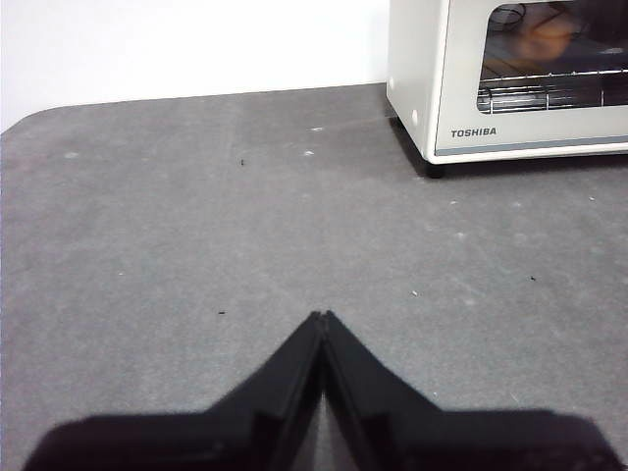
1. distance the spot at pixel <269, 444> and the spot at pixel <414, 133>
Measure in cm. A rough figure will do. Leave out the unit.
42
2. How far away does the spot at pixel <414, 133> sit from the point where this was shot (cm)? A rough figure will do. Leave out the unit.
45
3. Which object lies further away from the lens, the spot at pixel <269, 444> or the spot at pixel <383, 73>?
spot at pixel <383, 73>
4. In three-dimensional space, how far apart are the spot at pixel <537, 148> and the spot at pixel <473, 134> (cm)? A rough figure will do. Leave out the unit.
6
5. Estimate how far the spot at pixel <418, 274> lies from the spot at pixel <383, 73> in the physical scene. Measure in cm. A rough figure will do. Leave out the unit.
51
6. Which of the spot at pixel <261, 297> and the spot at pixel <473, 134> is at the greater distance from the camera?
spot at pixel <473, 134>
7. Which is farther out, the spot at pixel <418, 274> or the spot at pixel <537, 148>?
spot at pixel <537, 148>
